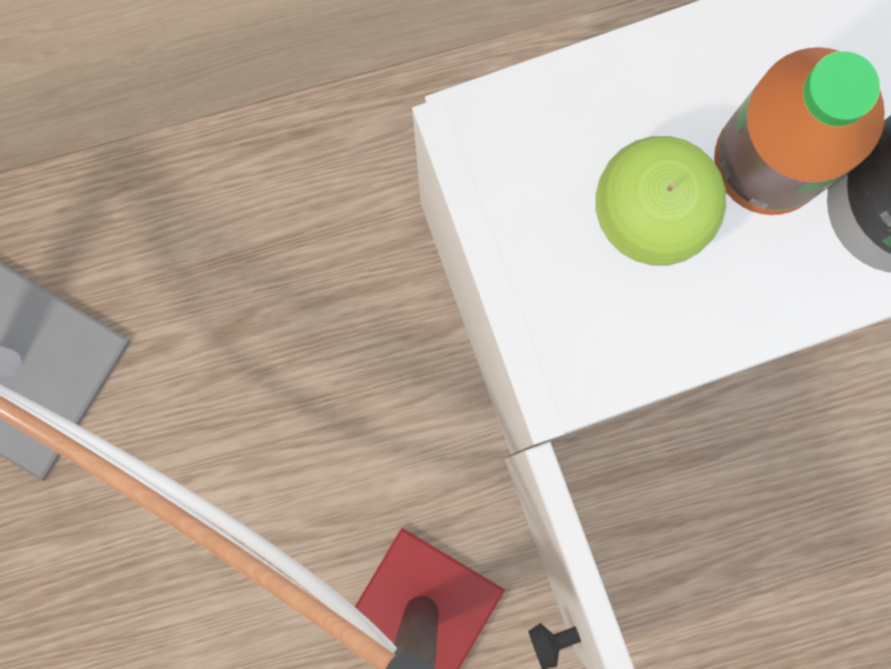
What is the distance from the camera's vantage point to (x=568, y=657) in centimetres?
102.5

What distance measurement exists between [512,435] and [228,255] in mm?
259

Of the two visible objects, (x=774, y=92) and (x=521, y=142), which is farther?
(x=521, y=142)

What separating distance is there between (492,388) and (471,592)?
149 millimetres

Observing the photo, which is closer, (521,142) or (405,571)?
(521,142)

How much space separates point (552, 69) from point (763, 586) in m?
0.429

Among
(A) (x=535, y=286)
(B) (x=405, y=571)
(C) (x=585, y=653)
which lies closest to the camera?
(A) (x=535, y=286)

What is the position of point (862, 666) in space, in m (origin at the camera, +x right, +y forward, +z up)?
(0.288, 1.024, -0.229)

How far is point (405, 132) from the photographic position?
1.062 metres

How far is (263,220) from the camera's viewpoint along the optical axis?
1.055 meters

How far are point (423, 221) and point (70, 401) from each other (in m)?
0.275

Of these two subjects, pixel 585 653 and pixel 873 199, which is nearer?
pixel 873 199

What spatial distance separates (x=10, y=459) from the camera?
102.4 centimetres

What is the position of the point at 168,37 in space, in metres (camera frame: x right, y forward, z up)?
(-0.320, 1.716, 0.343)

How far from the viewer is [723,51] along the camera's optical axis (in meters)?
0.789

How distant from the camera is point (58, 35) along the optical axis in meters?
1.716

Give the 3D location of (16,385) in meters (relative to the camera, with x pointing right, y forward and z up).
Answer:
(-0.297, 1.029, -0.035)

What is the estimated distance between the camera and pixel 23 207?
41.59 inches

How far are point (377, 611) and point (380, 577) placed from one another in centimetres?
2.2

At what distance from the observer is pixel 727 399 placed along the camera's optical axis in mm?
1043

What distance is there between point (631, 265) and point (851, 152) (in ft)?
0.475

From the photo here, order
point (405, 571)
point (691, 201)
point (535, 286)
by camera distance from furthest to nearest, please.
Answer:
point (405, 571) > point (535, 286) > point (691, 201)

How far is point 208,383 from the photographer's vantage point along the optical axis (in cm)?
104.4
